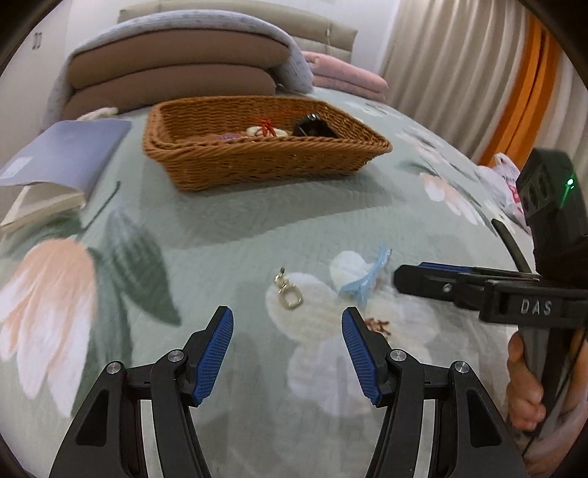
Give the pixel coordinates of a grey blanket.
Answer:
(176,70)

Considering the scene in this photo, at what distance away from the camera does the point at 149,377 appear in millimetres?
63

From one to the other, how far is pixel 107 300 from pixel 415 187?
43.0 centimetres

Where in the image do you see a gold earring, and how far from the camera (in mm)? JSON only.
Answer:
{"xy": [289, 292], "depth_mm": 158}

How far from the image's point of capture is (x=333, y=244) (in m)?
0.199

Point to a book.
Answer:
(59, 162)

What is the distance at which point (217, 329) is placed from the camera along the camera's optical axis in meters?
0.093

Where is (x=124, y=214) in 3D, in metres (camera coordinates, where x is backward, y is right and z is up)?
(-0.173, -0.157, 0.036)

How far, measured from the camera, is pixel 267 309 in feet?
0.483

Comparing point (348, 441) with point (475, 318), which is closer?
point (348, 441)

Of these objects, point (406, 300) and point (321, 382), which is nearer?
point (321, 382)

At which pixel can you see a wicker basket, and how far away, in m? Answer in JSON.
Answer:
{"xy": [257, 162], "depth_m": 0.201}

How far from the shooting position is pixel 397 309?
0.167m

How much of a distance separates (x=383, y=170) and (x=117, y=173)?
396mm

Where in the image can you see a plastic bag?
(505,184)

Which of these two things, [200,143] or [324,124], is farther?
[324,124]

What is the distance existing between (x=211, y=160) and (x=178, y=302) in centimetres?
11.6

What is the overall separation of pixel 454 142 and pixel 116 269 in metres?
2.085

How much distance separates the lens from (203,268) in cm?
15.7

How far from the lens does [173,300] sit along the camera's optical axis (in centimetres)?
13.6

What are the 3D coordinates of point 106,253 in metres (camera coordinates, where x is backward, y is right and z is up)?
(-0.142, -0.151, -0.002)

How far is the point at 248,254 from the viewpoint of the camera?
6.82 inches
